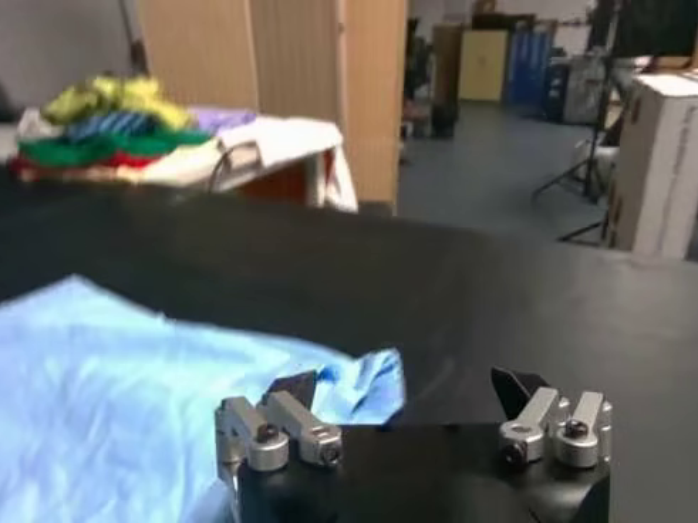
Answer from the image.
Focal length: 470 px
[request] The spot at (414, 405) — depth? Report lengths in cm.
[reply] 29 cm
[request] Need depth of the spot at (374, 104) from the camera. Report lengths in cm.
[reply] 240 cm
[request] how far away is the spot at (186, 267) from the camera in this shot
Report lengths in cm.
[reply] 48 cm
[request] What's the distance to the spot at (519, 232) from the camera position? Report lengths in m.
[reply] 2.59 m
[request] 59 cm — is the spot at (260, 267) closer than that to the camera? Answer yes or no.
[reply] Yes
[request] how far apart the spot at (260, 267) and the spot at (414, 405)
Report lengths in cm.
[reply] 24 cm
